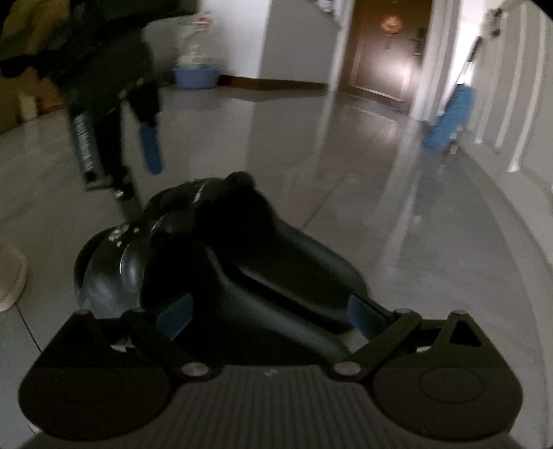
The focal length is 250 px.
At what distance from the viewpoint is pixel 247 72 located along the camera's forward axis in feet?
4.131

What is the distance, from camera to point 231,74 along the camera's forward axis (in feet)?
4.209

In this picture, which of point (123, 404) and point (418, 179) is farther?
point (418, 179)

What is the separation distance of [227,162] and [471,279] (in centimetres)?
52.1

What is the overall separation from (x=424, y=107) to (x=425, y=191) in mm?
2802

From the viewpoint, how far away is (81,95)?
13.6cm

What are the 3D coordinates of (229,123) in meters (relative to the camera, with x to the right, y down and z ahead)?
(-0.137, -0.353, 0.784)

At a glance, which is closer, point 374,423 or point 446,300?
point 374,423

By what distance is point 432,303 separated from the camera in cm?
28.4

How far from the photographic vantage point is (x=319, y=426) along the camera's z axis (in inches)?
1.48

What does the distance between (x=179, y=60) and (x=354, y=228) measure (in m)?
1.336

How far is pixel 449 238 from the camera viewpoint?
0.420 m

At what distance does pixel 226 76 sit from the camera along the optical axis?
4.254ft

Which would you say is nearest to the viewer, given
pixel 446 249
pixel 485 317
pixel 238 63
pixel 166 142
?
pixel 485 317

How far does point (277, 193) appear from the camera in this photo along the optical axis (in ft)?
1.479

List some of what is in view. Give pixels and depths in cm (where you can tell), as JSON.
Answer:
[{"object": "pink slipper", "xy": [11, 280]}, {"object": "blue basin", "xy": [197, 75], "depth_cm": 113.0}]

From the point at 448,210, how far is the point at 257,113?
0.757 m

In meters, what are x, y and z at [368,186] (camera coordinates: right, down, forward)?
(0.214, -0.100, 0.537)
